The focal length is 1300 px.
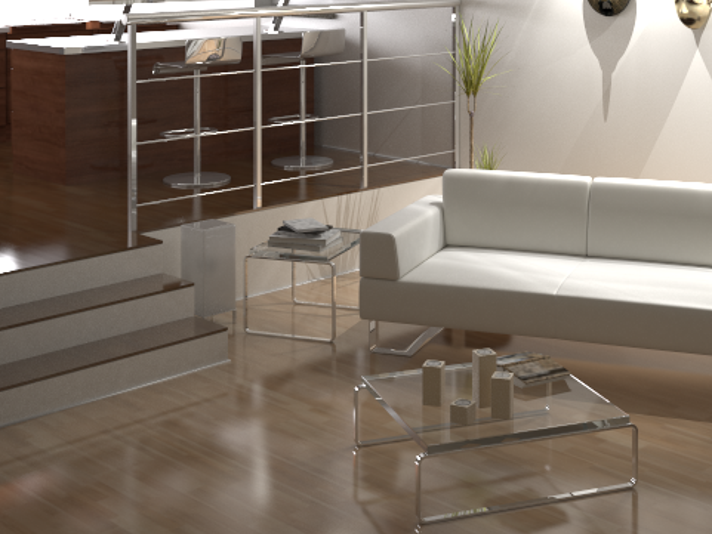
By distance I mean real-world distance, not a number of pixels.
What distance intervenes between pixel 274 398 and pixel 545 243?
1472 mm

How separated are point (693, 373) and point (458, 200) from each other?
4.41 ft

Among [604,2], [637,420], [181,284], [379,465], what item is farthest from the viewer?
[604,2]

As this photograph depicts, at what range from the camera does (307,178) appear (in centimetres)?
774

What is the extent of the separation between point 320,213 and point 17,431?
2.39 meters

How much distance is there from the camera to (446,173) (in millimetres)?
6349

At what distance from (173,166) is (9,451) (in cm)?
324

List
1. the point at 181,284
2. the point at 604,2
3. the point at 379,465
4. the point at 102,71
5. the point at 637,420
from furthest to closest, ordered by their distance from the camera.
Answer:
the point at 102,71 → the point at 604,2 → the point at 181,284 → the point at 637,420 → the point at 379,465

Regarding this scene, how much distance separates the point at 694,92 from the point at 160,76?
321 centimetres

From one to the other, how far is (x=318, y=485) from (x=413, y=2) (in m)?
3.52

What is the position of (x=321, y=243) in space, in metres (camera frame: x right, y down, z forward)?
(-0.16, -0.11, 6.24)

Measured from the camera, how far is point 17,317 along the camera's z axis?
5.65 meters

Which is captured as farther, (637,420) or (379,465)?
(637,420)

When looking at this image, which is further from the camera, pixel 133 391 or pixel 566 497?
pixel 133 391

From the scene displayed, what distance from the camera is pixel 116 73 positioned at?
767 centimetres

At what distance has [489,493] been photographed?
4643 mm

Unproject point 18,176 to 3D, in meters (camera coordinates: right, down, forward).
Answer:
(-1.99, -0.54, 7.90)

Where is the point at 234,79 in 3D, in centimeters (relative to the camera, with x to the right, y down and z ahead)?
(-78, -117, 825)

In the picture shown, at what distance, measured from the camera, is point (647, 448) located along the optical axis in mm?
4966

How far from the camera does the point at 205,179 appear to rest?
763 centimetres

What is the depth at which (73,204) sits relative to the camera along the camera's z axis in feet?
23.3

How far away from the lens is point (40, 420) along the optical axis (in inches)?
212

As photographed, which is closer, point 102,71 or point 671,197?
point 671,197
